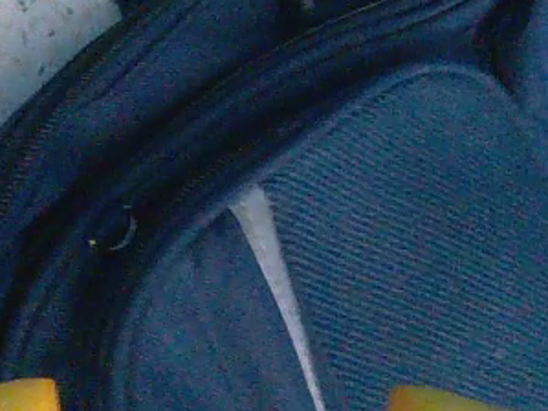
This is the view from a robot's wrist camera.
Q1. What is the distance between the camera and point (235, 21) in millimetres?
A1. 181mm

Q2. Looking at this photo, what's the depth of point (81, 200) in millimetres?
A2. 147mm

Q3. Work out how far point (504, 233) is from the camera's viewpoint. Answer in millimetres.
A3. 198mm

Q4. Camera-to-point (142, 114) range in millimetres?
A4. 163mm

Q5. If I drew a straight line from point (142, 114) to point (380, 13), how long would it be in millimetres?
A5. 69mm

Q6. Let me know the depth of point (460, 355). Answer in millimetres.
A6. 192mm

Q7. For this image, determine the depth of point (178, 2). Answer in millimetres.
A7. 172mm

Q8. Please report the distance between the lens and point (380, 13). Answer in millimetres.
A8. 185mm

